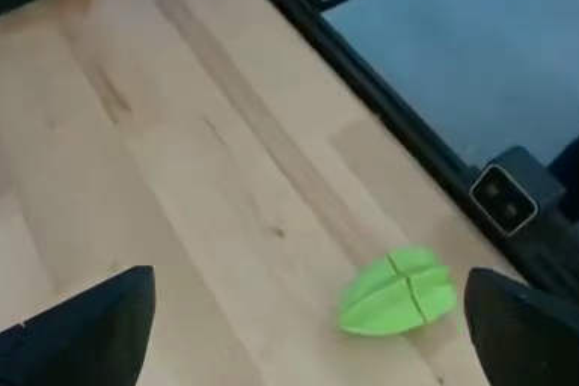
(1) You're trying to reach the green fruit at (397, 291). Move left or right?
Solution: Easy: right.
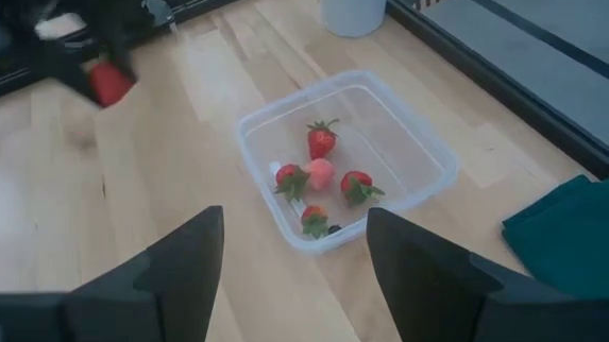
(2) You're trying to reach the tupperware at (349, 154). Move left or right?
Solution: Easy: right.
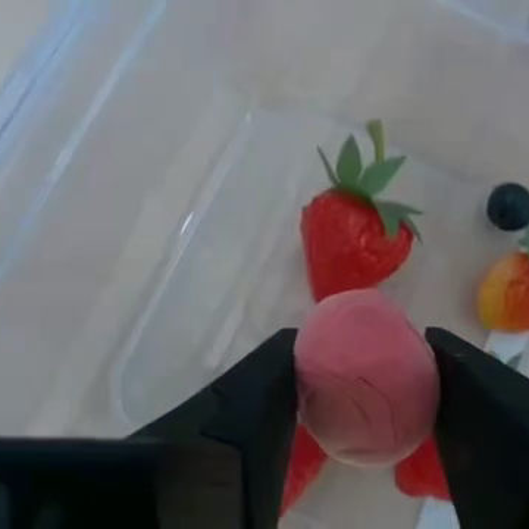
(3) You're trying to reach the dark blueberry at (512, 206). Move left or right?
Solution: Easy: right.
